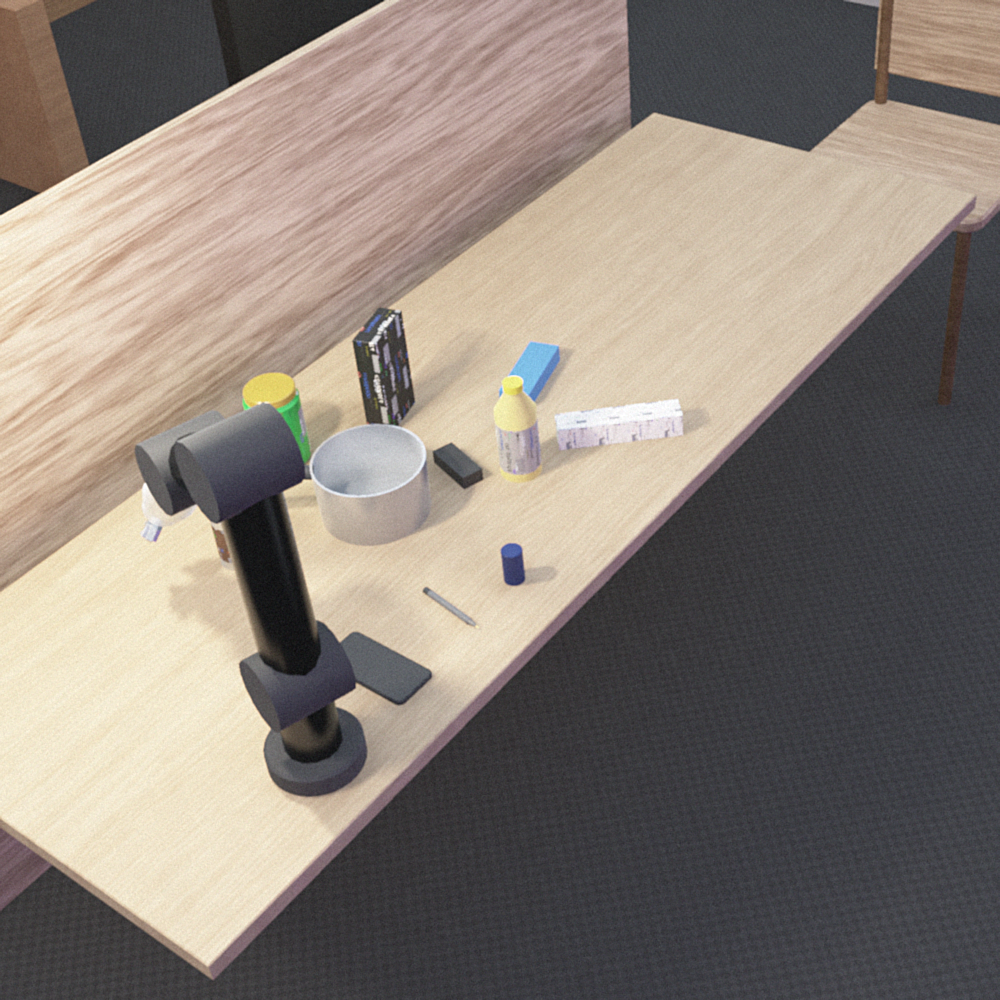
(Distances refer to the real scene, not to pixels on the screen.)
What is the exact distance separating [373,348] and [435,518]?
0.917 ft

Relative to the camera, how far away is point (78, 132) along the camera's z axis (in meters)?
4.392

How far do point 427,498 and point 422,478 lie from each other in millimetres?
47

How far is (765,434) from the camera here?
11.122ft

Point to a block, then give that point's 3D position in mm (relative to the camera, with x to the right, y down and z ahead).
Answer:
[535, 367], at (58, -215, 2527)

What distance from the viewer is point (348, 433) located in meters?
2.334

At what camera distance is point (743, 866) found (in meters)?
2.533

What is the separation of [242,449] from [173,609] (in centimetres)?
63.7

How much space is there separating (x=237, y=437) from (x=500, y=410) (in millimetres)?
709

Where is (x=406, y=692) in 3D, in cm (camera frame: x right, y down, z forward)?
(-12.2, 25.0, 202.8)

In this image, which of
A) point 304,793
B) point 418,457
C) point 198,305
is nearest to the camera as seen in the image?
point 304,793

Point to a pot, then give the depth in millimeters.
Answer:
[371,473], 2389 millimeters

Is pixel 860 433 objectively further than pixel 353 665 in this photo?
Yes

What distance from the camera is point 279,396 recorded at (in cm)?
234.1

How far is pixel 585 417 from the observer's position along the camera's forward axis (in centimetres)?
239.5

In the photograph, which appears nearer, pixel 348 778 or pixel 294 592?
pixel 294 592

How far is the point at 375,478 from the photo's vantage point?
2.382m

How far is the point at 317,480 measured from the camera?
7.562 feet

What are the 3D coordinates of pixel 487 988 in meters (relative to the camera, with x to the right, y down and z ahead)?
(-0.019, 0.752, 2.401)
